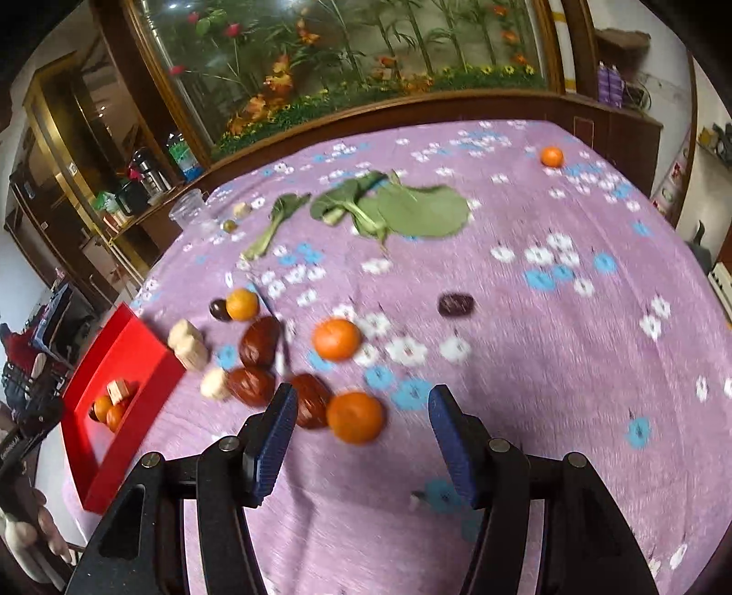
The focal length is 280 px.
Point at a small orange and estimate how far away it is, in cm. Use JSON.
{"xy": [354, 416], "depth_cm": 15.2}
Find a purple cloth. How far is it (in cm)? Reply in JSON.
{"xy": [593, 343], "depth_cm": 14.9}
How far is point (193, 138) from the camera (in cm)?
106.1
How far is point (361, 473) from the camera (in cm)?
15.2
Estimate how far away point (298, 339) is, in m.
0.230
